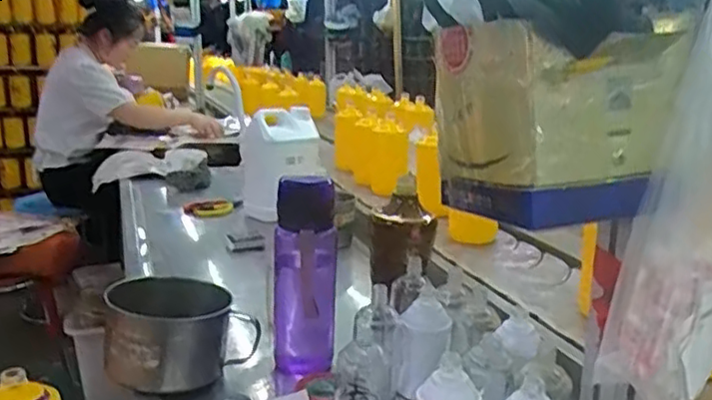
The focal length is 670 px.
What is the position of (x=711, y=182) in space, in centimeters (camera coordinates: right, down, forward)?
(24.5, -1.2, 45.8)

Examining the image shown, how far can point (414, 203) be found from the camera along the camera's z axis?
88.0 cm

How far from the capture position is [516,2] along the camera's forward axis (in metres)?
0.416

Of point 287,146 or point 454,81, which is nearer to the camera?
point 454,81

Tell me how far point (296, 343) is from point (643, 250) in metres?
0.472

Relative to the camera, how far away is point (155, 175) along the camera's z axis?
1644 millimetres

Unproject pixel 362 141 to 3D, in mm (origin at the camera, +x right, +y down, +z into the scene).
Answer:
(16, -135, 1537)

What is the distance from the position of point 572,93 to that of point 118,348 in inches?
21.05

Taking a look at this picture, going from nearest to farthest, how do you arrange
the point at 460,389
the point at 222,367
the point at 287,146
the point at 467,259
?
the point at 460,389 < the point at 222,367 < the point at 467,259 < the point at 287,146

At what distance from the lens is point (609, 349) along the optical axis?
454 millimetres

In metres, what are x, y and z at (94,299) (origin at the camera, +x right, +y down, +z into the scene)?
(-0.865, 0.330, 2.209)

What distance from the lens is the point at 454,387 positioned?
0.578 meters

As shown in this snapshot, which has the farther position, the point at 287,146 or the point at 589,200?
the point at 287,146

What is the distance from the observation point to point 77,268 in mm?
2065

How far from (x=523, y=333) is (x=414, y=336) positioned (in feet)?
0.391

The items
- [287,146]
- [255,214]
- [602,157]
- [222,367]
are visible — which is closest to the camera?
[602,157]

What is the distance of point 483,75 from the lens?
1.494ft

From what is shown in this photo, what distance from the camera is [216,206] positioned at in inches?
55.33

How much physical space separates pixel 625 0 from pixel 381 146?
1.031 metres

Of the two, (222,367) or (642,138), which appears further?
(222,367)

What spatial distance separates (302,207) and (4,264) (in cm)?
134.8

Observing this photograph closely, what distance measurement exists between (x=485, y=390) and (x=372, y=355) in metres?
0.124

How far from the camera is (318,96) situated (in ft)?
7.655
